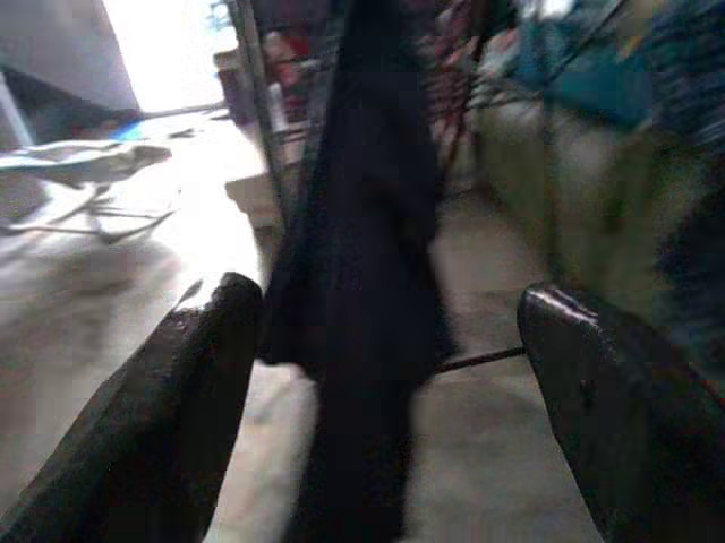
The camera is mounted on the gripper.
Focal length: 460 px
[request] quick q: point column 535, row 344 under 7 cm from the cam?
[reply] Nope
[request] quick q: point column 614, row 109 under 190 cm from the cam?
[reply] Yep
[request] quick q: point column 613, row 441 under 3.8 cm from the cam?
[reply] Nope
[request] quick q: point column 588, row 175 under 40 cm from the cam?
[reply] Nope
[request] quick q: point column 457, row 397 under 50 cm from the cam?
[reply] Nope
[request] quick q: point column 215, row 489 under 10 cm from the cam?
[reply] Yep
